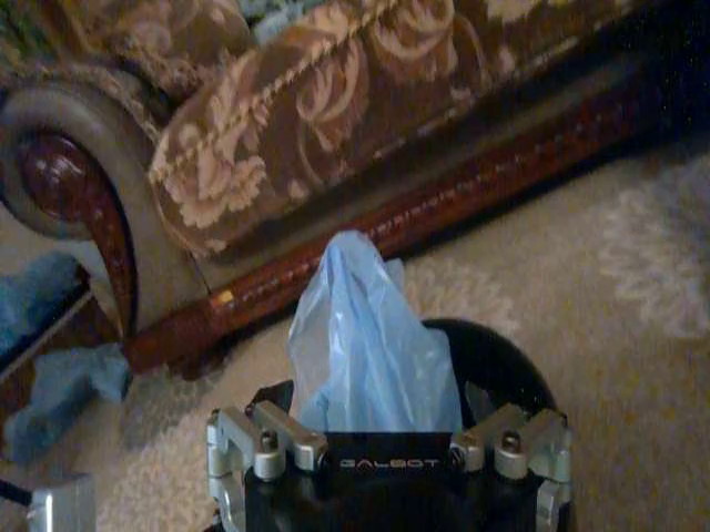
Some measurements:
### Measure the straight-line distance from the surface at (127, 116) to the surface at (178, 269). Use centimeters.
Looks like 25.8 centimeters.

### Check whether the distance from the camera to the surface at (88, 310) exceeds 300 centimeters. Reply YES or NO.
NO.

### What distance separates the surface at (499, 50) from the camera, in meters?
Close to 0.585 meters.

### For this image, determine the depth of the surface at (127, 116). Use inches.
28.7 inches from the camera.

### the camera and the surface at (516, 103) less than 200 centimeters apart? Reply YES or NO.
YES.

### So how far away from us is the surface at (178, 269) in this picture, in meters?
It's about 0.819 meters away.

